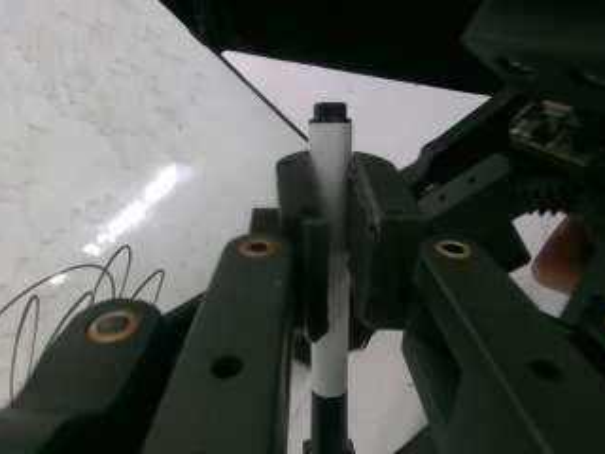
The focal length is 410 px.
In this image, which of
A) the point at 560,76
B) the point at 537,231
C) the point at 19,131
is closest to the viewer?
the point at 560,76

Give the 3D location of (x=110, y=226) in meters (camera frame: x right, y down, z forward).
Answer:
(-0.091, 0.000, 0.195)

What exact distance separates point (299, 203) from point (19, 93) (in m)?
0.17

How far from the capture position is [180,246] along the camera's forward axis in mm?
209

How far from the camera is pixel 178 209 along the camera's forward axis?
0.21 metres

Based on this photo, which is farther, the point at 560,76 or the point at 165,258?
the point at 165,258

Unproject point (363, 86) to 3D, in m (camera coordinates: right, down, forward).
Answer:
(0.064, -0.148, 0.430)

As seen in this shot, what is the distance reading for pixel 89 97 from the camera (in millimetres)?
208

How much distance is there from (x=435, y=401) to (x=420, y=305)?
19 mm

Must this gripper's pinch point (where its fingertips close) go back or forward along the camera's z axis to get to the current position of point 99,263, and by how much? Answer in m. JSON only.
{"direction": "forward", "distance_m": 0.079}

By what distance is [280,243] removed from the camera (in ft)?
0.28

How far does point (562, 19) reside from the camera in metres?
0.07

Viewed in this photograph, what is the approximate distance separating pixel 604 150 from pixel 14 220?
211 millimetres

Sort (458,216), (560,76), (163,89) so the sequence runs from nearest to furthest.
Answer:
(560,76) < (458,216) < (163,89)

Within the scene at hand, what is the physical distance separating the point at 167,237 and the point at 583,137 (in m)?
0.18

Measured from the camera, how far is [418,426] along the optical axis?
0.21 m

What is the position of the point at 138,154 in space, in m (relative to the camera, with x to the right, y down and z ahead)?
(-0.085, -0.038, 0.213)

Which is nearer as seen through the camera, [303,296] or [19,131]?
[303,296]

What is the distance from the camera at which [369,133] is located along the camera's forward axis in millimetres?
374

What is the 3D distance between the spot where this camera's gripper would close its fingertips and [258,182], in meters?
0.14

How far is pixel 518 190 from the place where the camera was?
0.12 metres

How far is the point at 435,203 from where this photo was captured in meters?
0.14

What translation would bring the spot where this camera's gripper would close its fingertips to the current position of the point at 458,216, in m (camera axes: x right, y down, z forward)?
(0.045, 0.001, 0.023)

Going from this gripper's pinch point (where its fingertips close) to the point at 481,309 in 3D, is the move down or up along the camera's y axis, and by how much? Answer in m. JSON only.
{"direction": "down", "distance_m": 0.018}

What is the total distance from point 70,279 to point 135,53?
0.427ft

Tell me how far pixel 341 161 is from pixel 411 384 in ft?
0.52

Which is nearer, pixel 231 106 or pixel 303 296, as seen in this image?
pixel 303 296
